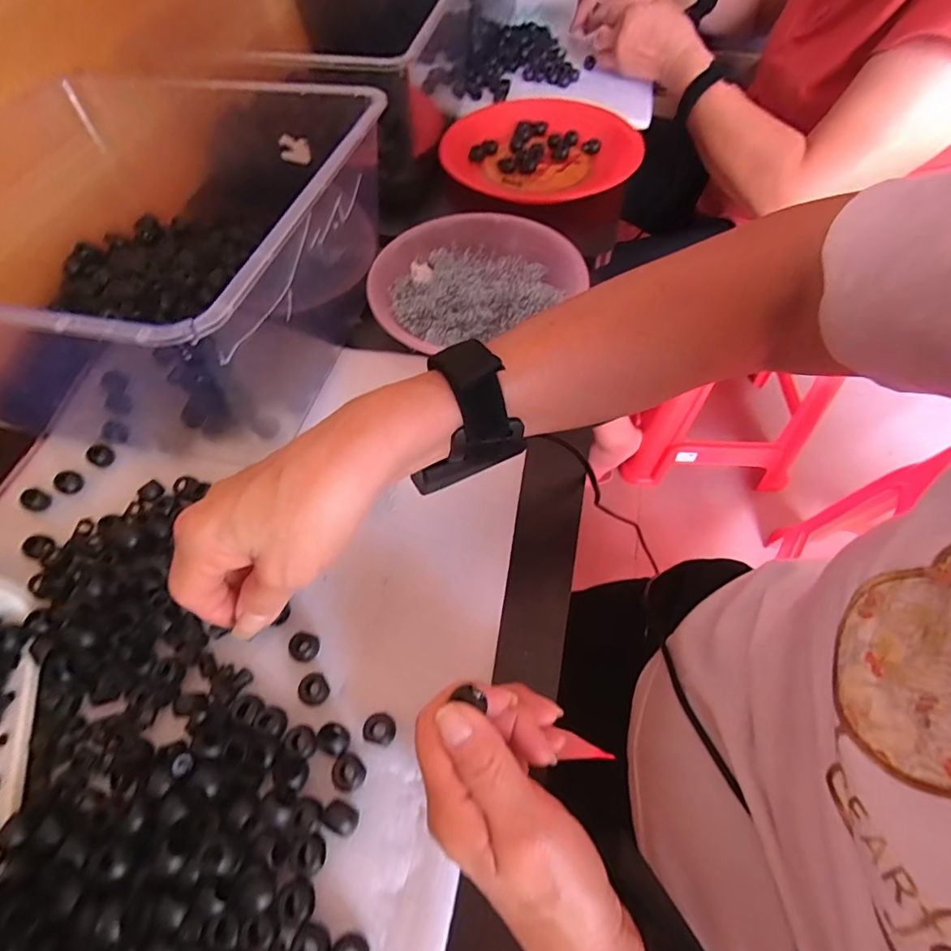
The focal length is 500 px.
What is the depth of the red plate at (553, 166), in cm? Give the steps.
Edges: (437, 151), (644, 151)
True size ≈ 24.8 cm
Apparent size = 644 - 437 = 207 px
Depth = focal length · true size / apparent size = 500 · 24.8 / 207 = 59.9 cm
